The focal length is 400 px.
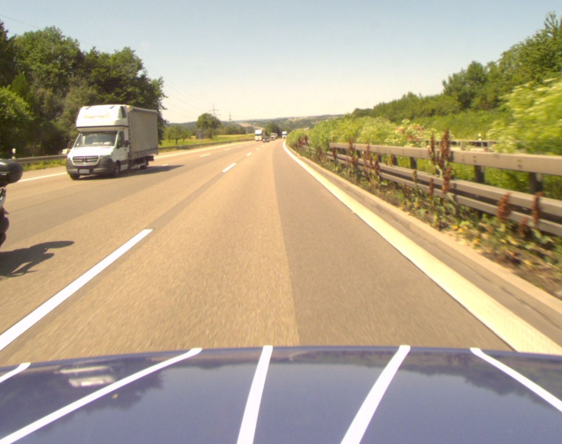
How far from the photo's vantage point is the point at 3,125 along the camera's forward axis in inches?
1108

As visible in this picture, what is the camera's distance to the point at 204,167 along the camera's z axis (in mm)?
22385

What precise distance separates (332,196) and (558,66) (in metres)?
45.1

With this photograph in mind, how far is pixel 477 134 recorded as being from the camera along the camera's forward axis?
4883 centimetres

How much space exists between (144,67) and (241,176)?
49611 mm

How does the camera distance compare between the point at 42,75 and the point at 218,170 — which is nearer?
the point at 218,170

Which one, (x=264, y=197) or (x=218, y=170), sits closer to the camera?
(x=264, y=197)

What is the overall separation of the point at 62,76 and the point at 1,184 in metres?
55.2

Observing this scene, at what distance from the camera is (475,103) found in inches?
2182

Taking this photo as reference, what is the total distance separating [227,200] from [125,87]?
51.4 meters

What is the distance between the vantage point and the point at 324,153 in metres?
19.3

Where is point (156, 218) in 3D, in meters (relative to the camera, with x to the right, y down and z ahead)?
(-2.71, -0.11, 8.74)

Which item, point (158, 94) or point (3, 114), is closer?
point (3, 114)

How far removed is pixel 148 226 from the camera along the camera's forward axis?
26.2 feet

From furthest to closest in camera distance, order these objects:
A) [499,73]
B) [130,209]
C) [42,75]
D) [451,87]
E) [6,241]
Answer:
[451,87] > [499,73] > [42,75] > [130,209] > [6,241]

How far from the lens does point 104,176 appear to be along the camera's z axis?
18.7m

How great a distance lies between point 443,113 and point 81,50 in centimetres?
5894

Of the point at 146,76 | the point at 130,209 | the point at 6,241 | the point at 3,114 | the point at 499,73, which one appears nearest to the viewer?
the point at 6,241

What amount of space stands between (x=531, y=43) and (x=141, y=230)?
177ft

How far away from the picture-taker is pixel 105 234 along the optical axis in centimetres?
736

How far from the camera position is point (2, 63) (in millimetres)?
44859

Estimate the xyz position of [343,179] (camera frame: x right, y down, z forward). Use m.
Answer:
(1.99, -1.43, 13.16)

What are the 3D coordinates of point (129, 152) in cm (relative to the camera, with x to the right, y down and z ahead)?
(-713, -325, 1833)
